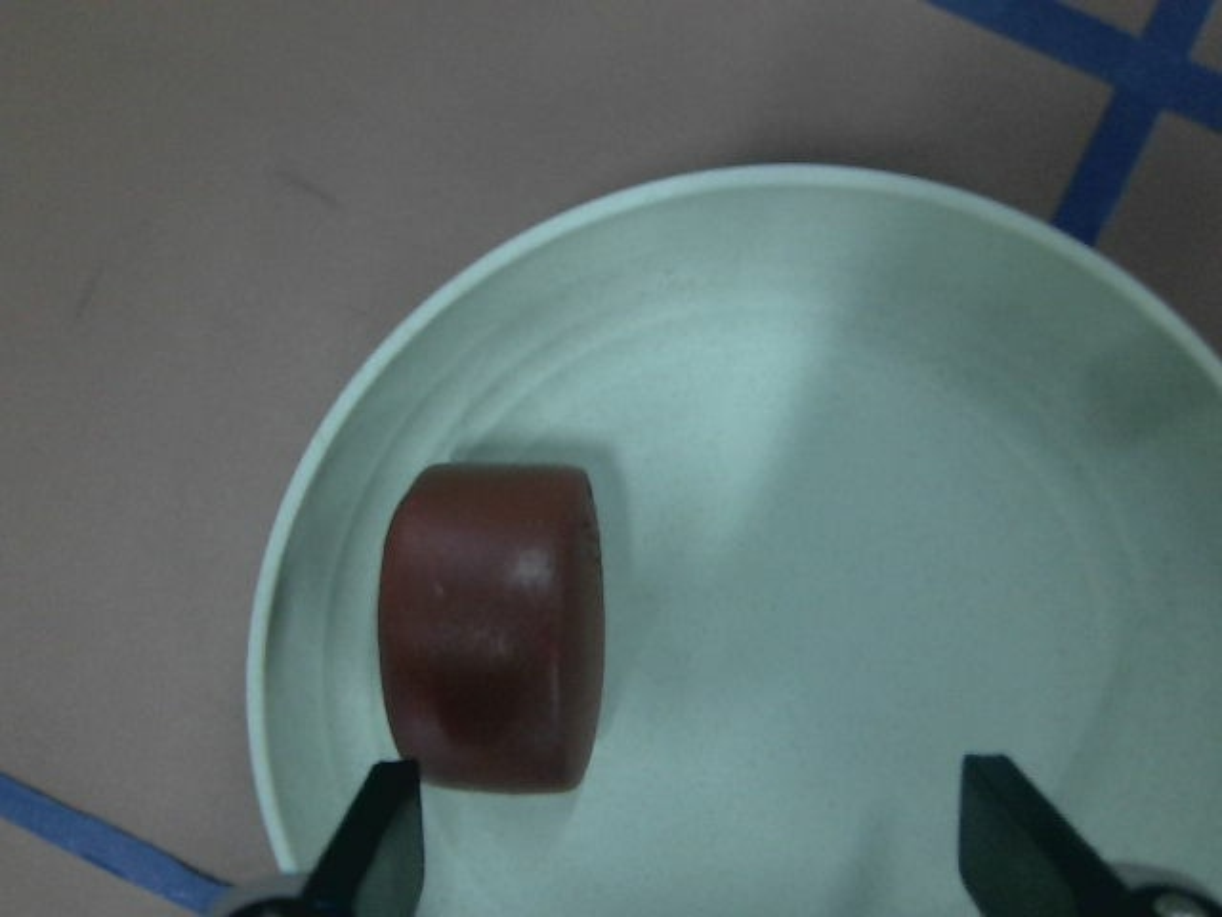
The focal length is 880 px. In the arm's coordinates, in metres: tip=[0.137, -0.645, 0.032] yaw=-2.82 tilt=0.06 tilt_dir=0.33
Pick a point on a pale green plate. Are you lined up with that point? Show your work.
Pale green plate: pixel (898, 444)
Going straight down, the gripper lands at: (682, 721)
Gap right in the image ≈ 0.043 m
Gap up in the image ≈ 0.059 m
Image right, in the arm's axes = (cos(yaw), sin(yaw)) = (cos(-2.82), sin(-2.82)) = (-0.949, -0.316)
Image up, in the arm's axes = (-sin(yaw), cos(yaw)) = (0.316, -0.949)
Move = gap right · image right + gap up · image up = 0.043 · (-0.949, -0.316) + 0.059 · (0.316, -0.949) = (-0.022, -0.070) m
Goal = tip + move = (0.137, -0.645) + (-0.022, -0.070) = (0.115, -0.715) m
Length of the move = √((-0.022)² + (-0.070)²) = 0.073 m
Lined up (within 0.02 m)? 0.073 ≥ 0.02, so no
